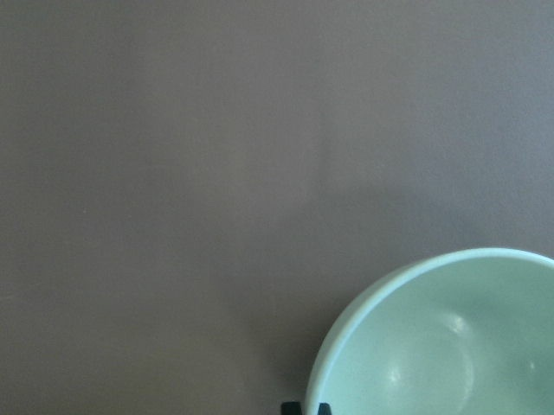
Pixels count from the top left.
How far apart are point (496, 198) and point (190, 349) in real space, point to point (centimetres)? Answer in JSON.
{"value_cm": 16.5}
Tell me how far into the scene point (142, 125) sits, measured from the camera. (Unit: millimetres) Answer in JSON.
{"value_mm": 188}
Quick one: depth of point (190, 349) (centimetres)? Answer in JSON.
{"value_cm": 19.2}
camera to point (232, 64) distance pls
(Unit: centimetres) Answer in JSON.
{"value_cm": 18.9}
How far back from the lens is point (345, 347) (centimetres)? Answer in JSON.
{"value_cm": 18.1}
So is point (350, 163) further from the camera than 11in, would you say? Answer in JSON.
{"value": false}
